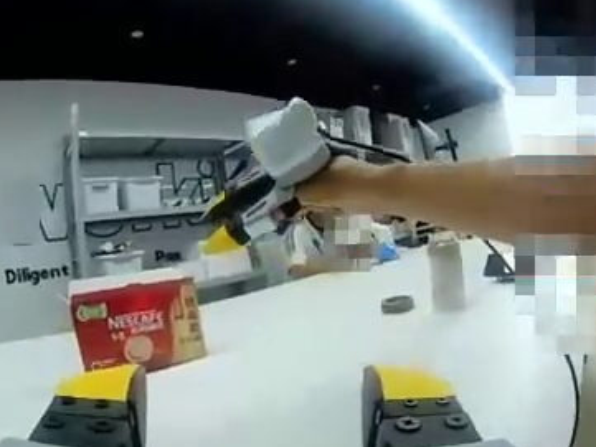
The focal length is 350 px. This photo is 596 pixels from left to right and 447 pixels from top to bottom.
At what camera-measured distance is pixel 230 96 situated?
3.55 meters

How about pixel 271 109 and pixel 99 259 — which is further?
pixel 271 109

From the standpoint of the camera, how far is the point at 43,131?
7.181 feet

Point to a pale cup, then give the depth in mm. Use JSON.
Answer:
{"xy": [444, 274], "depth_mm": 699}

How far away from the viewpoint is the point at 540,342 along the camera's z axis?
1.322ft

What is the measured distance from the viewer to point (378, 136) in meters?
4.91

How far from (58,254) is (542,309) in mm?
2844

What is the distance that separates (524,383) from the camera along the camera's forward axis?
0.32m

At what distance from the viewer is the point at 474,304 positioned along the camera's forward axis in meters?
0.68

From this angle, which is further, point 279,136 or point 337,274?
point 337,274

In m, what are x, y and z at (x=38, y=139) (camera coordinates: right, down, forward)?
(-2.042, -0.657, 2.155)

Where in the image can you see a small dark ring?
(397,304)

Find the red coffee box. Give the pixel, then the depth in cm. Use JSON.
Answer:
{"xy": [139, 320], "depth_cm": 57.4}

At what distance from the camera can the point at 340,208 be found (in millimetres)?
388

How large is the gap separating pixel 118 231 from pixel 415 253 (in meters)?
2.21

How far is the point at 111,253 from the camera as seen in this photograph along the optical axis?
2.01 metres

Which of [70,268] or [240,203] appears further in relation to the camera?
[70,268]

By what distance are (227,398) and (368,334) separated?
1.048 feet

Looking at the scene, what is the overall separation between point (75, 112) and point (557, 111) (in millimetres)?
5494

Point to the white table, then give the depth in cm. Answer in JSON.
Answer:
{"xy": [278, 371], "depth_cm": 53.8}

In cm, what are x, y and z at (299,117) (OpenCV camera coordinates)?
(0.2, -10.3, 33.3)
